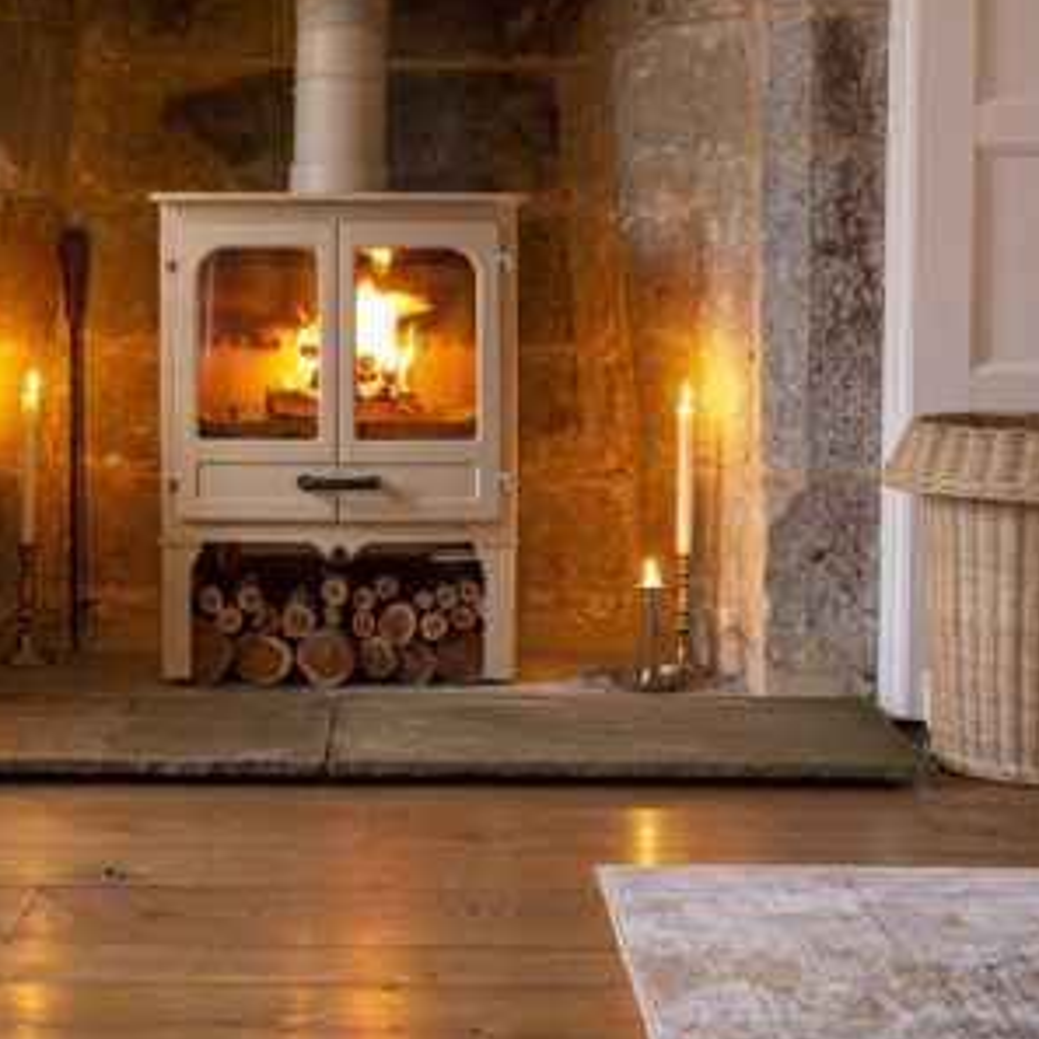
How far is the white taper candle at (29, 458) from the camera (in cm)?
398.4
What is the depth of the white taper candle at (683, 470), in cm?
396.1
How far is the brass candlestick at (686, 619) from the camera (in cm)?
411.7
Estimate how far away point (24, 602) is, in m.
4.07
